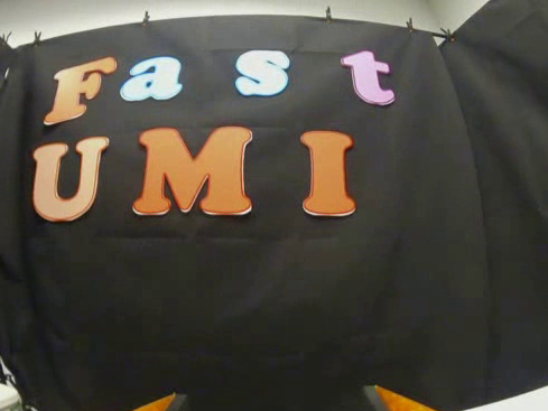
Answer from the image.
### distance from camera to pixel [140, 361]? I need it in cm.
103.9 cm

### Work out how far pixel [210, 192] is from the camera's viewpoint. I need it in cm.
116.6 cm

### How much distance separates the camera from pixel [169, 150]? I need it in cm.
120.6 cm

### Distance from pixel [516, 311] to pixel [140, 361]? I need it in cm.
127.8 cm

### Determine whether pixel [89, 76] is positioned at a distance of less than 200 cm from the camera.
yes

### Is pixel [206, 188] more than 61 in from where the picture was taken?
no

